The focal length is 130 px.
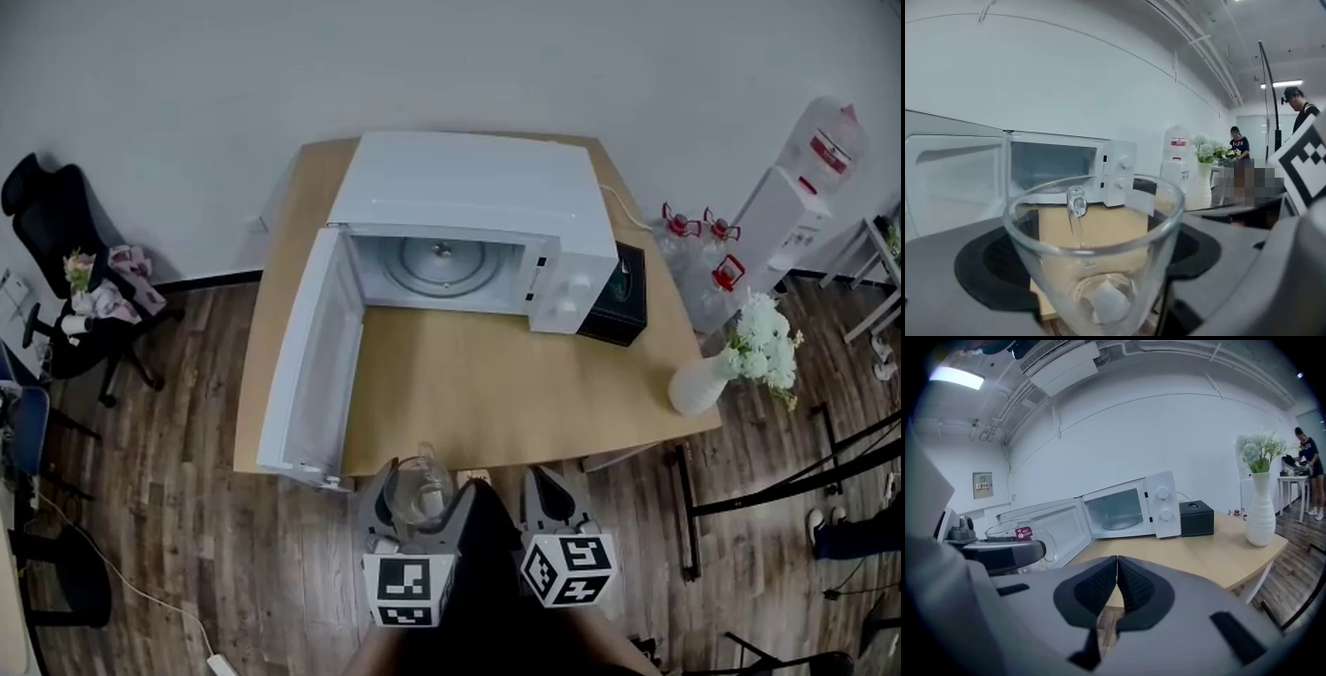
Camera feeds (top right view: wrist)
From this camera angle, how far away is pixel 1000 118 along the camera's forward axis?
746mm

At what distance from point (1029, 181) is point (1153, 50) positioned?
2302 millimetres

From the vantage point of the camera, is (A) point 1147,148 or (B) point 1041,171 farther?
(A) point 1147,148

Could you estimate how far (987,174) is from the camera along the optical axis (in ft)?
0.753

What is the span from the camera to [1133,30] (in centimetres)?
128.9

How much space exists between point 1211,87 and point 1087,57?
3.446 metres

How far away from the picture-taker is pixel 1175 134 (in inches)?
68.54

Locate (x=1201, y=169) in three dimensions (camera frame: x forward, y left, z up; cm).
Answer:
(49.0, -33.5, -1.3)

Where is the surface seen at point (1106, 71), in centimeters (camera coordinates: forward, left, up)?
(118.5, 7.1, 101.9)

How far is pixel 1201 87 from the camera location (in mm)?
2422

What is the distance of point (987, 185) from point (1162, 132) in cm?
193.2

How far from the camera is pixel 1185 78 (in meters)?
2.031

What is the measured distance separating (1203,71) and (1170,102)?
6.319 feet

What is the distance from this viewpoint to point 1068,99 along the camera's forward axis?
40.42 inches

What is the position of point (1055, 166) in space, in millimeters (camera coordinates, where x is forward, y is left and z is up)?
(639, 303, 1)

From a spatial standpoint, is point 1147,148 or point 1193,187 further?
point 1147,148

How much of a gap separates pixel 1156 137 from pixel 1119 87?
0.824 meters

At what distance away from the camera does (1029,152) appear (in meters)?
0.562

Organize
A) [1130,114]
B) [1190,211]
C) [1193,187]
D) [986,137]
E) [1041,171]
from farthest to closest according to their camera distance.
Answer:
[1130,114] → [1041,171] → [1193,187] → [986,137] → [1190,211]

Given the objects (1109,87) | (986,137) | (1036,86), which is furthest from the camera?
(1109,87)

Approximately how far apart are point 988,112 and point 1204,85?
388.3 cm

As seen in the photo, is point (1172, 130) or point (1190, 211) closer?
point (1190, 211)

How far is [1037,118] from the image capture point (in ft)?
3.003
